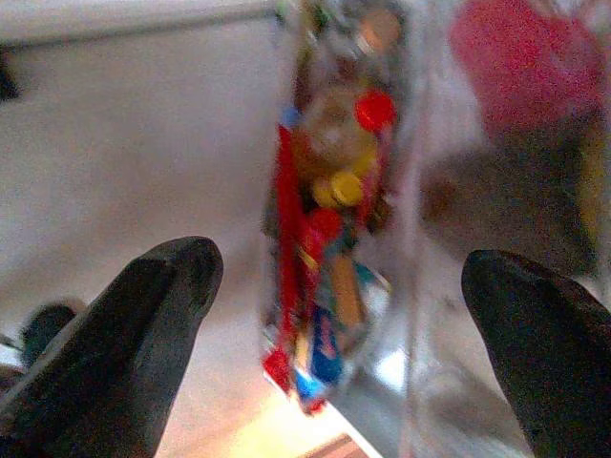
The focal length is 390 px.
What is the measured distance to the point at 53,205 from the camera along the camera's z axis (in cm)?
57.8

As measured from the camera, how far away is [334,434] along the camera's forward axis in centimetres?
74.3

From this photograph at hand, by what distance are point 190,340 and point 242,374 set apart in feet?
2.106

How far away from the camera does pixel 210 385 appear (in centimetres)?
66.0

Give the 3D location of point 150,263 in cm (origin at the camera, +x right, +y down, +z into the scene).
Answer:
(-3.1, 0.8, 7.6)

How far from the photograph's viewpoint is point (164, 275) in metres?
0.074

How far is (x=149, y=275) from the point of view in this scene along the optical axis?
0.073 m

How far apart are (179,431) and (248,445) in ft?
0.402

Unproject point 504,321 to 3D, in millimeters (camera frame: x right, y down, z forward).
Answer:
(43, 21, 84)

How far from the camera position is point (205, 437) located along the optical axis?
663 millimetres

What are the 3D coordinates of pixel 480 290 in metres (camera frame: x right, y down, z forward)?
(0.043, 0.016, 0.095)

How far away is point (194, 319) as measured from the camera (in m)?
0.086

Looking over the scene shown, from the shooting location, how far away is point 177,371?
0.251ft

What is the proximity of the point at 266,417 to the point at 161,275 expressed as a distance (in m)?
0.708

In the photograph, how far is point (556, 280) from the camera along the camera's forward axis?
0.074 metres
